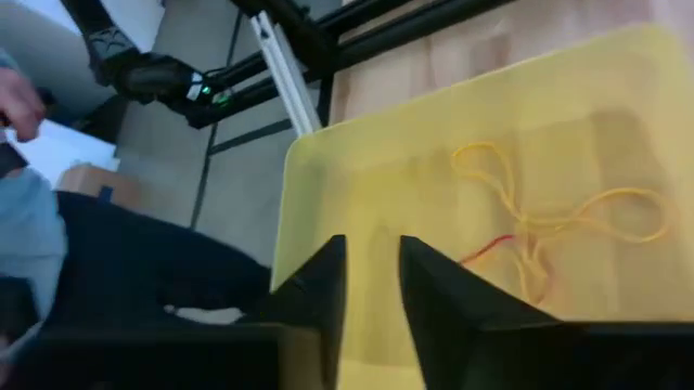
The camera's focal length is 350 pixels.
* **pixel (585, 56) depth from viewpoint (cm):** 23.7
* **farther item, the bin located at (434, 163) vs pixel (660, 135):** bin located at (434, 163)
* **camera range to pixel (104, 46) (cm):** 44.7
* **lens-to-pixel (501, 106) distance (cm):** 26.6
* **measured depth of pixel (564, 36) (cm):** 26.2
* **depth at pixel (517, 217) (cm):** 24.2
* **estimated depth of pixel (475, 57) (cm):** 30.4
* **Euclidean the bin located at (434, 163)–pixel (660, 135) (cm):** 14.4
